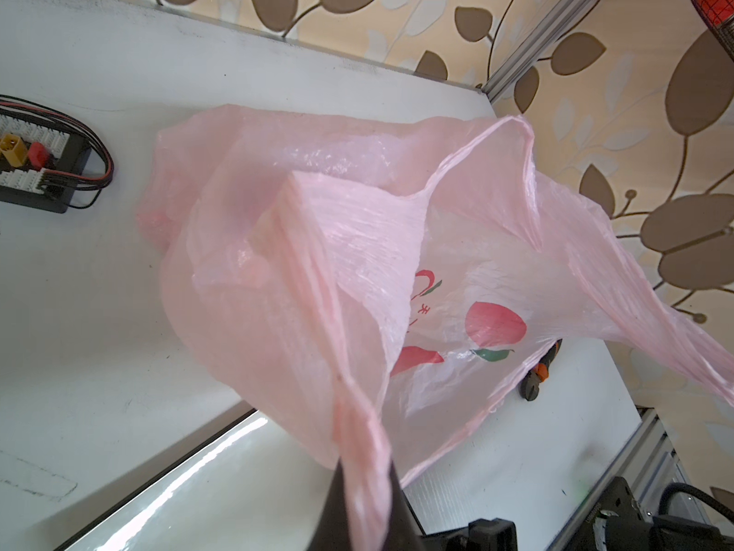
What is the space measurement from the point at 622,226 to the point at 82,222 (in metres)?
0.813

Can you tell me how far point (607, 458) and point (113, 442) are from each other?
63.1cm

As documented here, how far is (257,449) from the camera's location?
0.252 metres

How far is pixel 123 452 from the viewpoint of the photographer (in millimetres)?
220

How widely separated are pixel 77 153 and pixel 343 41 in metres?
0.425

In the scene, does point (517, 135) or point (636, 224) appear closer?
point (517, 135)

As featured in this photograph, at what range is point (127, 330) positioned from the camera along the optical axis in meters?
0.244

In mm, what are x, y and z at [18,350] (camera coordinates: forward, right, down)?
(212, -242, 48)

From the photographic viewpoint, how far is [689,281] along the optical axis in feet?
1.749

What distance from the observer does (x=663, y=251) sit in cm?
55.5

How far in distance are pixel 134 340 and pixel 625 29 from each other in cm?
85.7

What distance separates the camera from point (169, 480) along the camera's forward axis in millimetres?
217

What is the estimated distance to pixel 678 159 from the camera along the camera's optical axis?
0.522 meters

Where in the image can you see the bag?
[357, 286]

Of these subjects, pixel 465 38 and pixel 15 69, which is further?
pixel 465 38

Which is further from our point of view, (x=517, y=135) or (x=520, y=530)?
(x=520, y=530)

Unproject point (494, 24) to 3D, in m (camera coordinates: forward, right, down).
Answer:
(0.590, 0.247, -0.454)

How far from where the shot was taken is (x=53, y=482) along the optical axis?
0.199 meters
